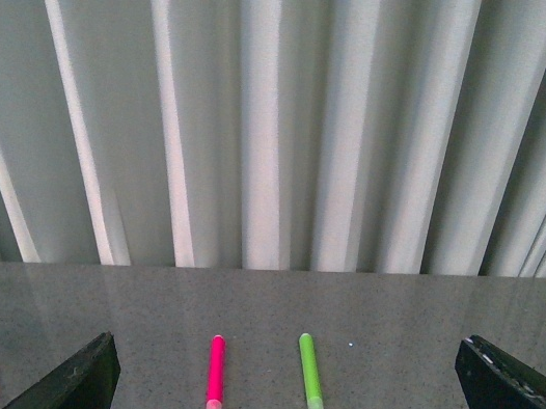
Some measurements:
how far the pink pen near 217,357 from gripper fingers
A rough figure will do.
~15 inches.
